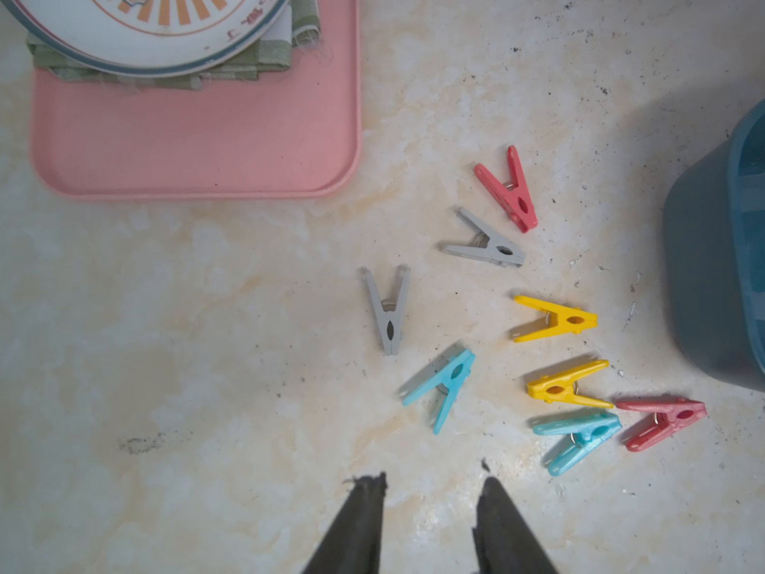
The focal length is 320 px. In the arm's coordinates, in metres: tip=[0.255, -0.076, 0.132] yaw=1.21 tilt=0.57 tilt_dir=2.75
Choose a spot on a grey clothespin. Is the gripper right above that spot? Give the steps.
Grey clothespin: at (495, 249)
Spot straight below the gripper: (415, 401)
Offset right in the image ~ 0.054 m
Offset up in the image ~ 0.093 m
Image right, in the arm's axes = (cos(yaw), sin(yaw)) = (cos(1.21), sin(1.21)) = (0.353, 0.936)
Image up, in the arm's axes = (-sin(yaw), cos(yaw)) = (-0.936, 0.353)
Move = offset right * image right + offset up * image up = 0.054 * (0.353, 0.936) + 0.093 * (-0.936, 0.353) = (-0.068, 0.083) m
Target = tip + move = (0.255, -0.076) + (-0.068, 0.083) = (0.187, 0.007) m
Length of the move = sqrt((-0.068)**2 + 0.083**2) = 0.107 m
Lined up (within 0.02 m)? 0.107 >= 0.02, so no
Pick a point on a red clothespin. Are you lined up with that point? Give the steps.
Red clothespin: at (511, 194)
Spot straight below the gripper: (415, 401)
Offset right in the image ~ 0.065 m
Offset up in the image ~ 0.128 m
Image right, in the arm's axes = (cos(yaw), sin(yaw)) = (cos(1.21), sin(1.21)) = (0.353, 0.936)
Image up, in the arm's axes = (-sin(yaw), cos(yaw)) = (-0.936, 0.353)
Move = offset right * image right + offset up * image up = 0.065 * (0.353, 0.936) + 0.128 * (-0.936, 0.353) = (-0.097, 0.106) m
Target = tip + move = (0.255, -0.076) + (-0.097, 0.106) = (0.158, 0.030) m
Length of the move = sqrt((-0.097)**2 + 0.106**2) = 0.144 m
Lined up (within 0.02 m)? 0.144 >= 0.02, so no
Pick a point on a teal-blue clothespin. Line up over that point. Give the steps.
Teal-blue clothespin: at (451, 377)
Spot straight below the gripper: (415, 401)
Offset right in the image ~ 0.024 m
Offset up in the image ~ 0.015 m
Image right, in the arm's axes = (cos(yaw), sin(yaw)) = (cos(1.21), sin(1.21)) = (0.353, 0.936)
Image up, in the arm's axes = (-sin(yaw), cos(yaw)) = (-0.936, 0.353)
Move = offset right * image right + offset up * image up = 0.024 * (0.353, 0.936) + 0.015 * (-0.936, 0.353) = (-0.006, 0.028) m
Target = tip + move = (0.255, -0.076) + (-0.006, 0.028) = (0.249, -0.048) m
Length of the move = sqrt((-0.006)**2 + 0.028**2) = 0.029 m
Lined up before the move (within 0.02 m)? 0.029 >= 0.02, so no
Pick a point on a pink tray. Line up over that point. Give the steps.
Pink tray: at (266, 138)
Spot straight below the gripper: (415, 401)
Offset right in the image ~ -0.104 m
Offset up in the image ~ 0.170 m
Image right, in the arm's axes = (cos(yaw), sin(yaw)) = (cos(1.21), sin(1.21)) = (0.353, 0.936)
Image up, in the arm's axes = (-sin(yaw), cos(yaw)) = (-0.936, 0.353)
Move = offset right * image right + offset up * image up = -0.104 * (0.353, 0.936) + 0.170 * (-0.936, 0.353) = (-0.196, -0.037) m
Target = tip + move = (0.255, -0.076) + (-0.196, -0.037) = (0.059, -0.113) m
Length of the move = sqrt((-0.196)**2 + (-0.037)**2) = 0.199 m
Lined up before the move (within 0.02 m)? 0.199 >= 0.02, so no
